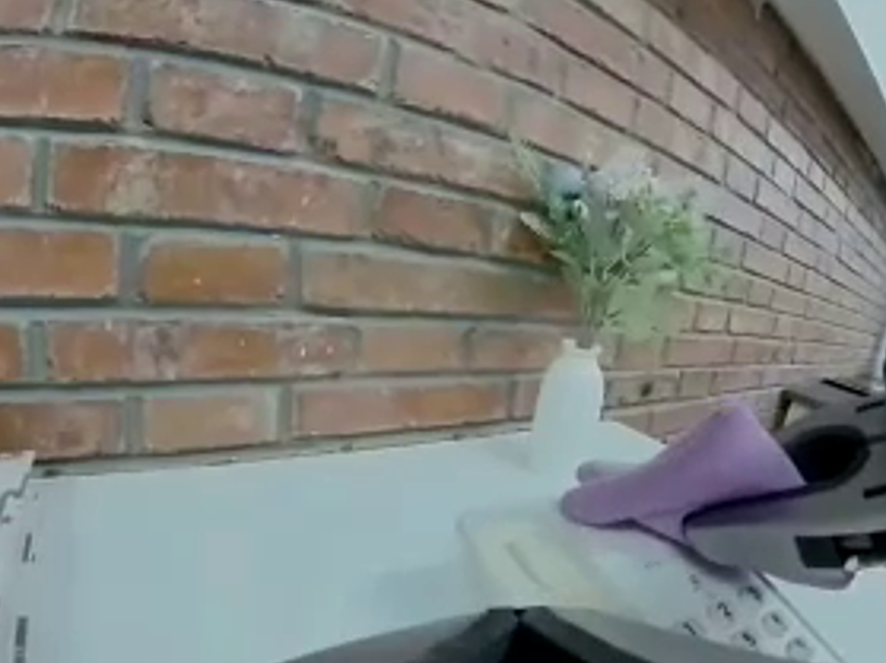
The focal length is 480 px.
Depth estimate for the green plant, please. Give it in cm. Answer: 42.7
